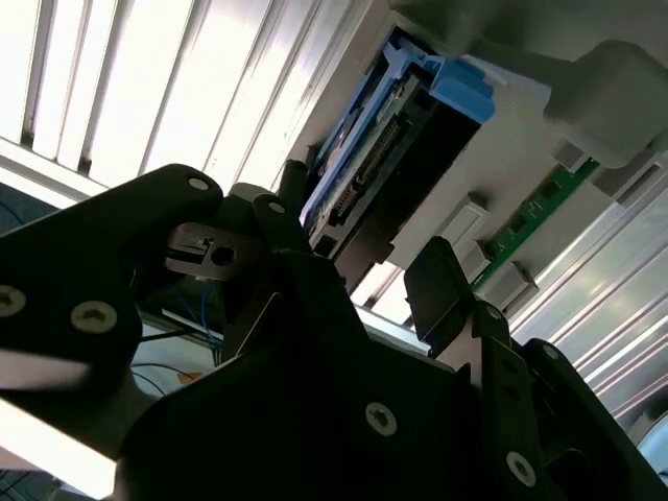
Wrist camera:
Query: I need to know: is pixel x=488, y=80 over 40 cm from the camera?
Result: no
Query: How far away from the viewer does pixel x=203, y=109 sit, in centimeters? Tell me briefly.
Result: Estimated at 26.8 cm.
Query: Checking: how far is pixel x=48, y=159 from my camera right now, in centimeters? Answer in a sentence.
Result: It's roughly 29.1 cm from the lens.
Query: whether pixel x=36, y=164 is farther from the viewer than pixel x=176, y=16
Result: yes
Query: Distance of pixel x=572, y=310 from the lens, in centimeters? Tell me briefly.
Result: Estimated at 33.8 cm.
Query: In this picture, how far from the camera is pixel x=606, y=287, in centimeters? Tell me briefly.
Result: 32.5 cm.
